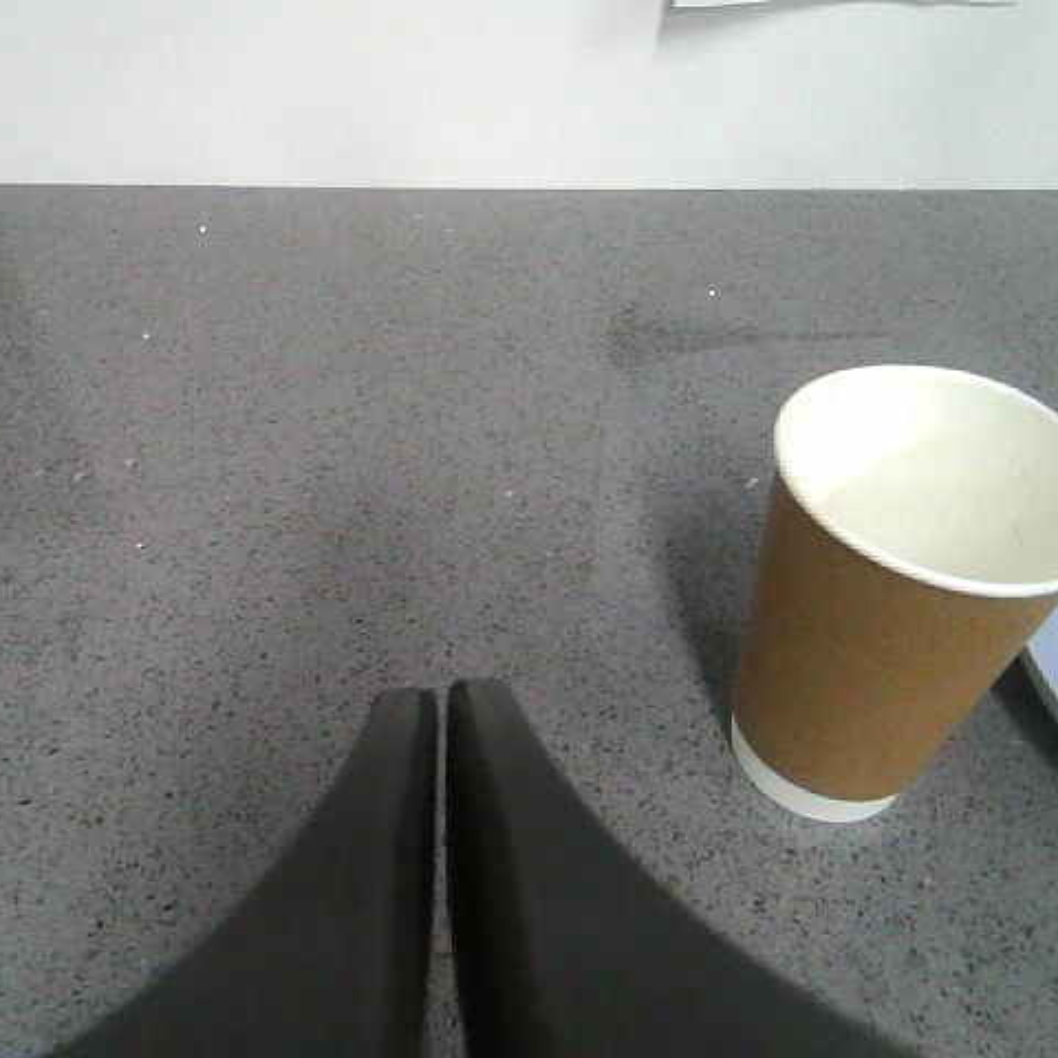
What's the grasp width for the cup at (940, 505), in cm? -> I'd estimate 7.6 cm.
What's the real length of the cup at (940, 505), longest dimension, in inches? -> It comes to about 5.4 in.
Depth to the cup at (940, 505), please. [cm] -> Looks like 33.1 cm.
